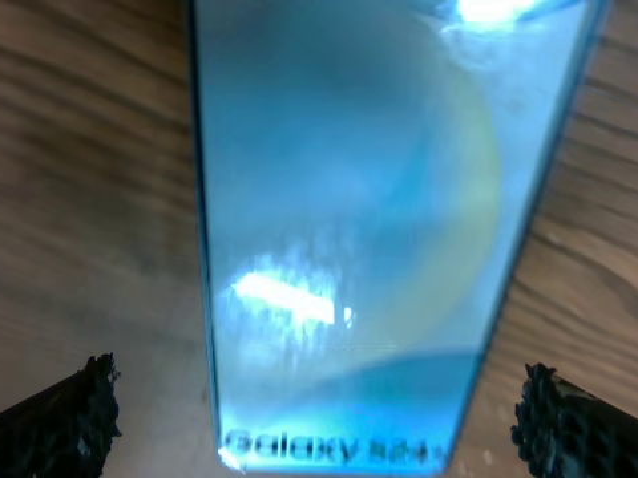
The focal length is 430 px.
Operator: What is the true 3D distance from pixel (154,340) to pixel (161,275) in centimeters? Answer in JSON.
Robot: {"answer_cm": 2.3}
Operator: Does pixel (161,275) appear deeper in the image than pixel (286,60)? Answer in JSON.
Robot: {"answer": true}
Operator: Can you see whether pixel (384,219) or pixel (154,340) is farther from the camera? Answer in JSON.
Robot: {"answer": "pixel (154,340)"}
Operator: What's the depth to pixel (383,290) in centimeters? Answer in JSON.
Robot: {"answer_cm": 11.2}
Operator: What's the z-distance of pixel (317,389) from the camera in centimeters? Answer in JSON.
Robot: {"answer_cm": 12.8}
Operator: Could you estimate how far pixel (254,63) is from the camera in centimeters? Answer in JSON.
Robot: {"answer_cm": 8.9}
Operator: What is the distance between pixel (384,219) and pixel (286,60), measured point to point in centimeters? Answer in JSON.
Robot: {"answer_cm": 4.2}
